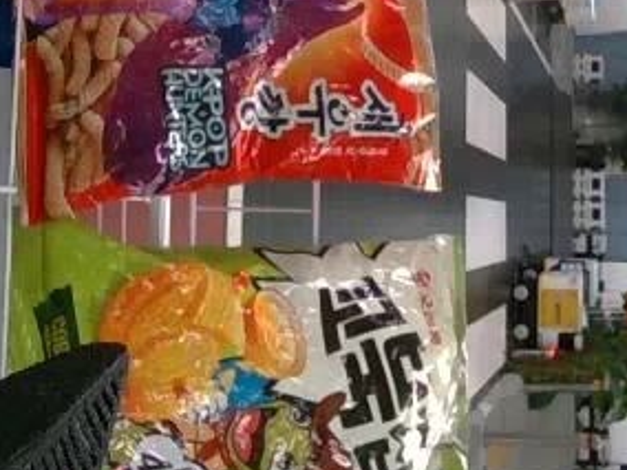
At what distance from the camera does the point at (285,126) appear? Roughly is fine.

roughly 457 mm

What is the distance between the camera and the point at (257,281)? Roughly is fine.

roughly 454 mm

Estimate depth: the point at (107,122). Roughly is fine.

roughly 426 mm

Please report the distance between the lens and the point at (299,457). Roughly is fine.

roughly 440 mm

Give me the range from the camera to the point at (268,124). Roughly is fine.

roughly 457 mm

